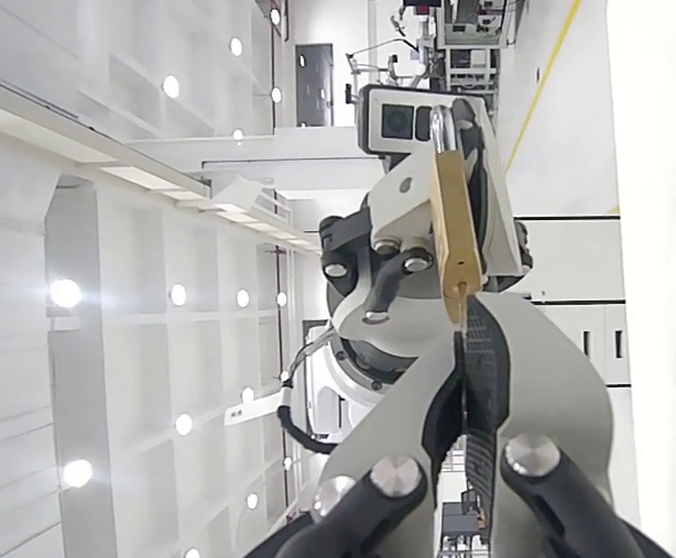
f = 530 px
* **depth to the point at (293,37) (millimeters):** 6870
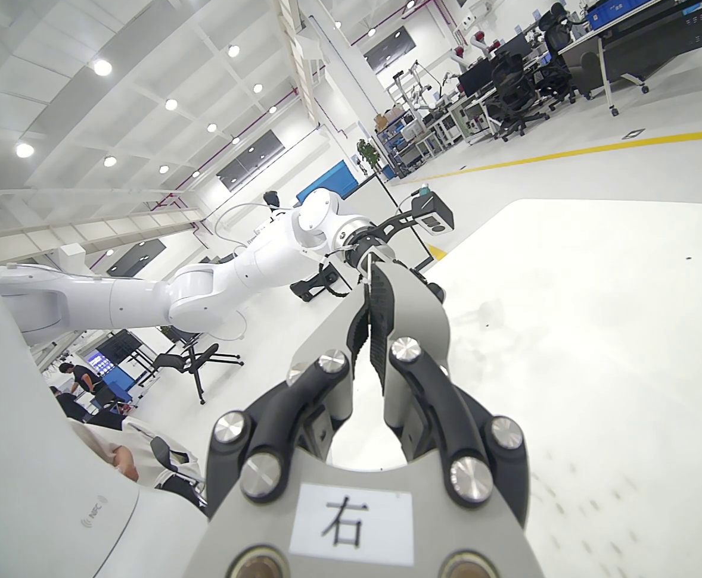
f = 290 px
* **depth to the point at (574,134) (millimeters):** 2607
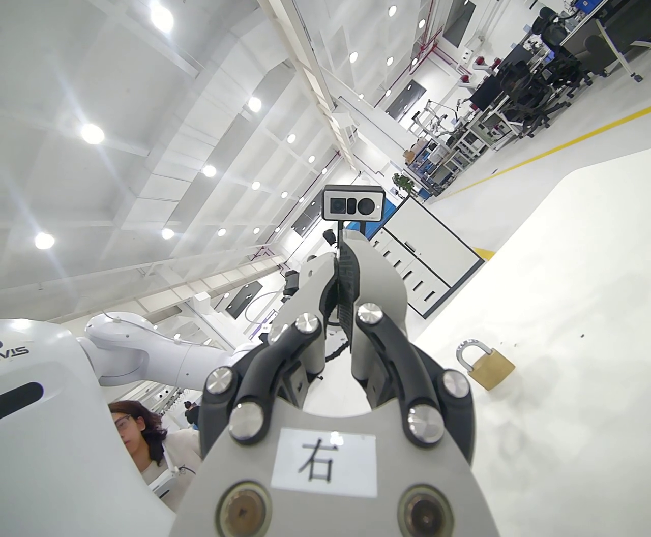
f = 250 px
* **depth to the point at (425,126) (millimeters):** 5917
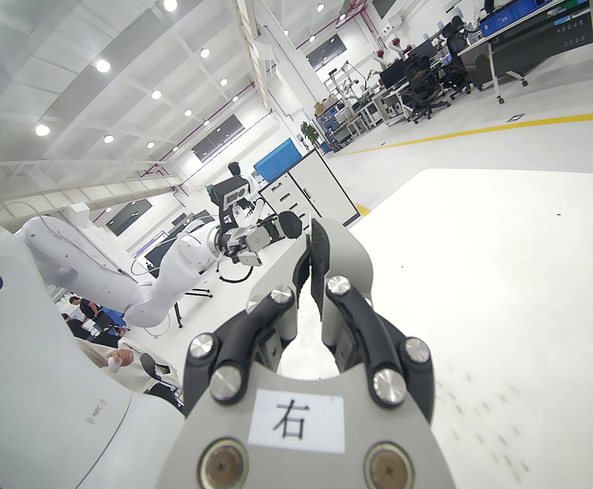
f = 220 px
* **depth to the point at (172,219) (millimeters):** 6148
